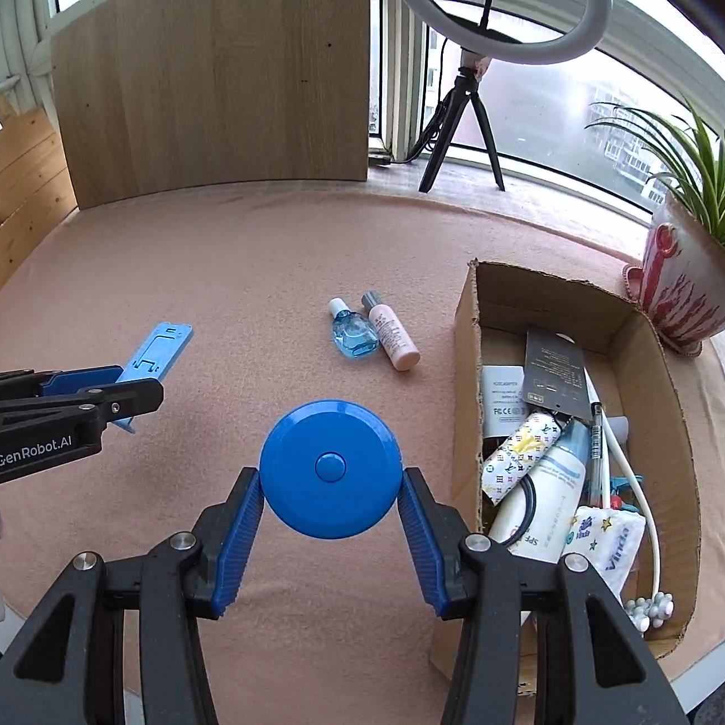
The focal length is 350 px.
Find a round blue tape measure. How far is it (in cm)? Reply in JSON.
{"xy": [328, 462], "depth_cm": 10.7}
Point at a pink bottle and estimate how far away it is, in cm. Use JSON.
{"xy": [397, 341], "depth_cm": 23.6}
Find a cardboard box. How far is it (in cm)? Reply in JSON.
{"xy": [502, 298], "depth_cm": 23.5}
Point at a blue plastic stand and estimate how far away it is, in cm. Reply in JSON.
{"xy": [167, 341], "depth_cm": 19.1}
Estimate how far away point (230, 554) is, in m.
0.076
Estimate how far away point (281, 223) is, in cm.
35.6
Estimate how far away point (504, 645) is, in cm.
4.3
